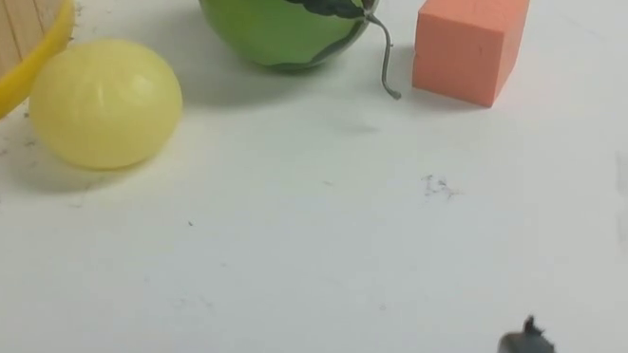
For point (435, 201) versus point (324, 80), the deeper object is point (324, 80).
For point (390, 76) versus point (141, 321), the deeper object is point (390, 76).
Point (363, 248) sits 31.8 centimeters from the camera.
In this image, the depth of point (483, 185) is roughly 34.1 centimeters.
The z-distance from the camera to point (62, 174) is 34.4 centimeters.
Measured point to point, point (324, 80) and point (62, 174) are 12.2 centimeters apart.
